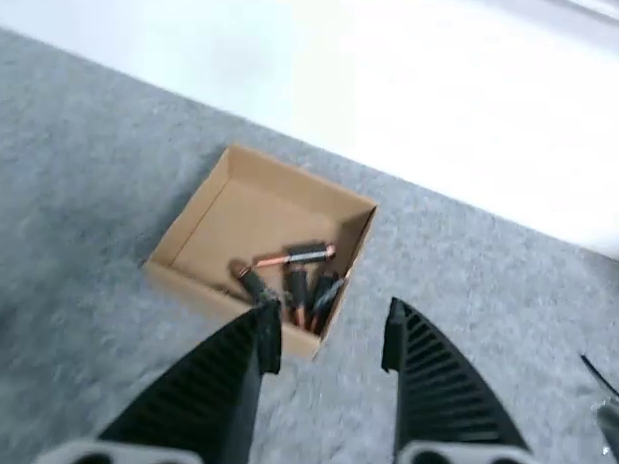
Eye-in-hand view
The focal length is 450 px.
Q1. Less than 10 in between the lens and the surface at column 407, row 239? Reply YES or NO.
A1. NO

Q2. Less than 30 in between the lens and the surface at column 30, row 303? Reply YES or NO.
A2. YES

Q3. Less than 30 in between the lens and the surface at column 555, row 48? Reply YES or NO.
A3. YES

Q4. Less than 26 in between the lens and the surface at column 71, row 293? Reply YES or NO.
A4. YES

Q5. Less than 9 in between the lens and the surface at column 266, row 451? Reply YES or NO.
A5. NO

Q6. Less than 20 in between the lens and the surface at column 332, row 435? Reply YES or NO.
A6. YES

